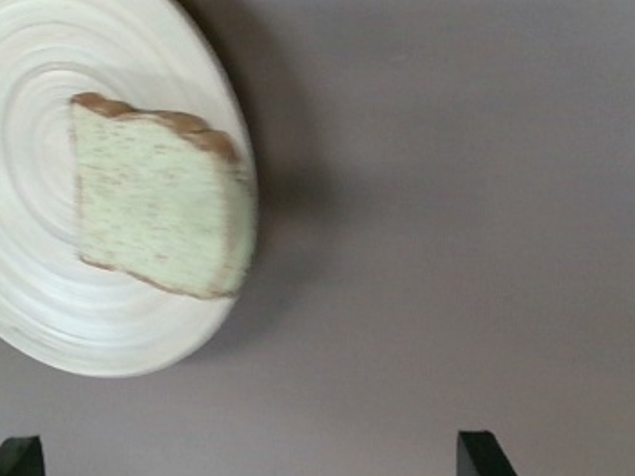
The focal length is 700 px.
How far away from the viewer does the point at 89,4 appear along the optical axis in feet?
1.356

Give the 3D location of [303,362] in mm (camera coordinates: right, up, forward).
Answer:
(-10, -84, 484)

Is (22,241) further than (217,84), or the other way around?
(22,241)

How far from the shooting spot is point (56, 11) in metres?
0.429

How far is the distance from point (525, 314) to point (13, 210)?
0.367 m

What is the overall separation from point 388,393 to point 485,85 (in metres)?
0.210

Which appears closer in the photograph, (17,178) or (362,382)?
(362,382)

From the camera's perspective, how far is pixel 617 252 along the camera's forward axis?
1.244ft

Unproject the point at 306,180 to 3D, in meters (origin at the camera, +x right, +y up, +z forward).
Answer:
(-0.007, 0.036, 0.433)

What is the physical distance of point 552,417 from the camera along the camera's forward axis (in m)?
0.429

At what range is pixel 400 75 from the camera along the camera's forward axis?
38.7cm

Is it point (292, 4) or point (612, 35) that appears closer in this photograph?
point (612, 35)

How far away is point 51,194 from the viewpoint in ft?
1.644

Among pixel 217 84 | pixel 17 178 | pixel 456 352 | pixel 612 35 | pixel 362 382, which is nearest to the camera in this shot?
pixel 612 35

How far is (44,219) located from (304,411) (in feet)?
0.769

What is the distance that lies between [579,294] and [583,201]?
0.054 meters

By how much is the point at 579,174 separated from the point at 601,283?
0.063 m

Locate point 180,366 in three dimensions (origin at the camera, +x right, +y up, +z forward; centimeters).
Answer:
(-10.3, -9.5, 52.7)

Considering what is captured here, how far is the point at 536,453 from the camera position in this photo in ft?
1.447

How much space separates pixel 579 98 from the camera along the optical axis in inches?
14.09

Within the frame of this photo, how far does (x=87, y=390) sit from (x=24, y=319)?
0.276ft

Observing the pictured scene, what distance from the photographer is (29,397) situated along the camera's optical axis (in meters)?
0.603

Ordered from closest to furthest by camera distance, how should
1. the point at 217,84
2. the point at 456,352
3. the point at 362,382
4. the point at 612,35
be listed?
the point at 612,35
the point at 217,84
the point at 456,352
the point at 362,382
